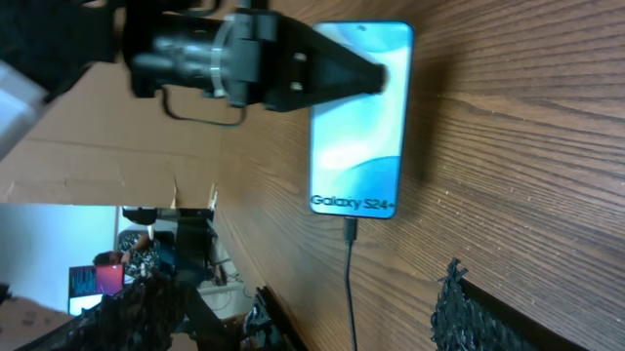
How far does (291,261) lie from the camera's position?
0.500 metres

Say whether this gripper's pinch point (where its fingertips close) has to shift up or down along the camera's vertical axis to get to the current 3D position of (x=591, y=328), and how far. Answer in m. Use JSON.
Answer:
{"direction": "down", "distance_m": 0.056}

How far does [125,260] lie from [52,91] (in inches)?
123.79

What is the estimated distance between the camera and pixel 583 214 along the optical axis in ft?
0.630

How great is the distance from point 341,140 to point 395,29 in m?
0.089

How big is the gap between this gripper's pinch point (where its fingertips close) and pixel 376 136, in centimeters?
17.3

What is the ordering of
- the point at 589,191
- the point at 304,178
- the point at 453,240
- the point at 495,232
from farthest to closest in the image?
1. the point at 304,178
2. the point at 453,240
3. the point at 495,232
4. the point at 589,191

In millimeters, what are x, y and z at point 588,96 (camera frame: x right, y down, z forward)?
(171, -48, 193)

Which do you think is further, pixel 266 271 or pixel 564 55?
pixel 266 271

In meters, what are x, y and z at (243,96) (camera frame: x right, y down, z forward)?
(-0.045, -0.054, 0.217)

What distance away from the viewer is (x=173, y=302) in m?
0.090

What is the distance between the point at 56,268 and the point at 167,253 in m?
1.390

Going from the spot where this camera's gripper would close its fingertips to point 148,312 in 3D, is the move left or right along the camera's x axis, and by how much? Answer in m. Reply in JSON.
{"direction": "left", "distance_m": 0.039}

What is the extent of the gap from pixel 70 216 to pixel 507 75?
13.276 ft

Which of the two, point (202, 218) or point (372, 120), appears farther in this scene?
point (202, 218)

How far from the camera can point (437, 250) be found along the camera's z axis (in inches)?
10.90

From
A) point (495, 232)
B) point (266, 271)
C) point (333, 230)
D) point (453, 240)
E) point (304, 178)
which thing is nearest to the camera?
point (495, 232)

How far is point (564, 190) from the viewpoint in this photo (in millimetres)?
200

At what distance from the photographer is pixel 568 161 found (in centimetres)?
20.0

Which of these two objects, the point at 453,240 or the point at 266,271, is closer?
the point at 453,240

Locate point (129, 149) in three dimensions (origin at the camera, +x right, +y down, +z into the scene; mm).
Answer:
(-442, -60, 771)

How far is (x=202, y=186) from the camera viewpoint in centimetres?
88.1

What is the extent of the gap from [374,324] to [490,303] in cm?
29.6

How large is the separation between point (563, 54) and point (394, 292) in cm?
24.1

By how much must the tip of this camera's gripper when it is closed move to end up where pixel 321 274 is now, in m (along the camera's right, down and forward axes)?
(0.016, 0.100, 0.332)

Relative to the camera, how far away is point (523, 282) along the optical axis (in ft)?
0.714

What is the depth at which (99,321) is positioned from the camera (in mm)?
63
